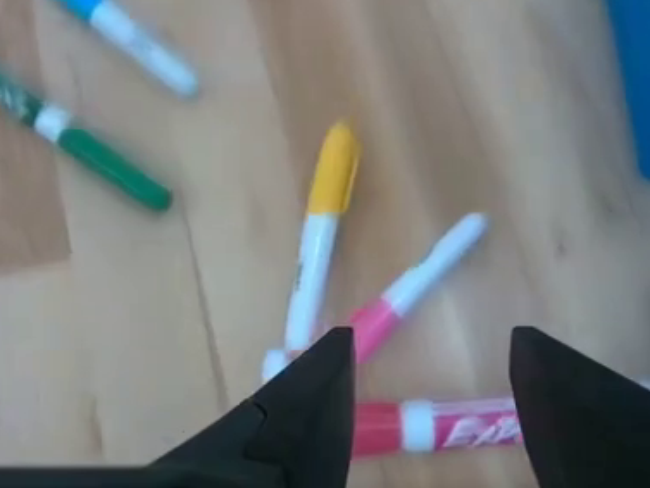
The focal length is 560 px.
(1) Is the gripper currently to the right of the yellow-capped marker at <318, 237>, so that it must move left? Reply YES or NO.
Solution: YES
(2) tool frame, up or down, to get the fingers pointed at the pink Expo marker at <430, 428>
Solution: down
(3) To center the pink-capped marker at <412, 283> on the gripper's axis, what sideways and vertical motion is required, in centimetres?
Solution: right by 0.1cm; down by 2.8cm
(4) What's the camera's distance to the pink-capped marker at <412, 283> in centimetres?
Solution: 20.5cm
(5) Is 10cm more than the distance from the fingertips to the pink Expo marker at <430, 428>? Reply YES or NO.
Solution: YES
